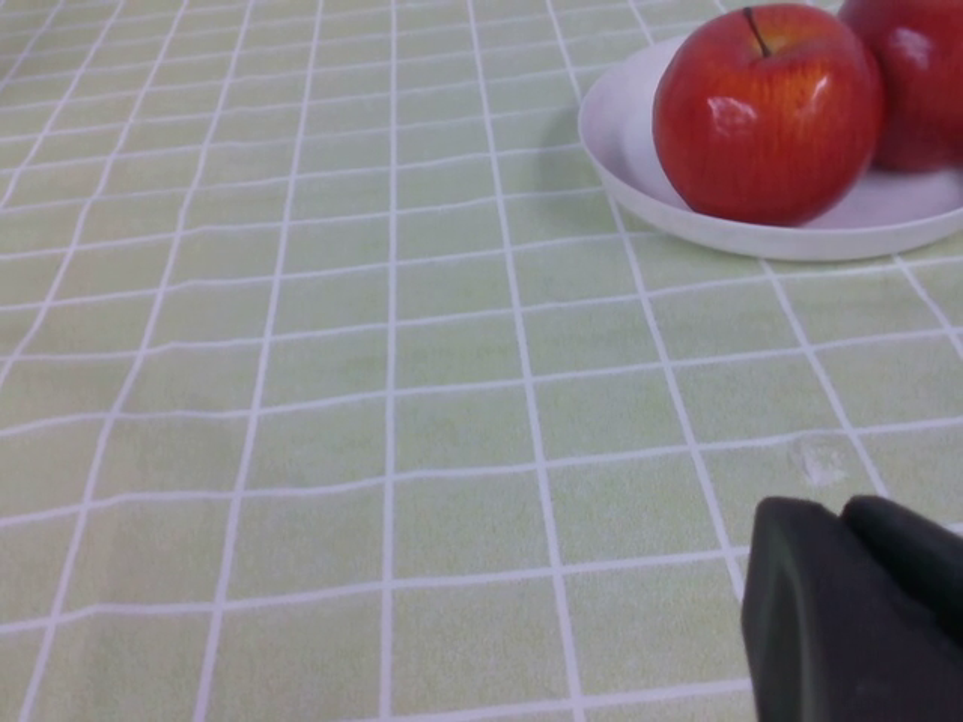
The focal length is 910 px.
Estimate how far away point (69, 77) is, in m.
0.562
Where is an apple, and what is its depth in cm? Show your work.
Position in the image: (771, 104)
Opposite edges: (653, 114), (884, 114)
Apparent size = 884 − 653 = 231 px
Actual size ≈ 7.9 cm
Distance from the camera = focal length × actual size / apparent size = 910 × 7.9 / 231 = 31.1 cm
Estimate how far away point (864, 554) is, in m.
0.095
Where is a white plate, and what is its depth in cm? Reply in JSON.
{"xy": [894, 214], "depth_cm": 35.7}
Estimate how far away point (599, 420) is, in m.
0.300
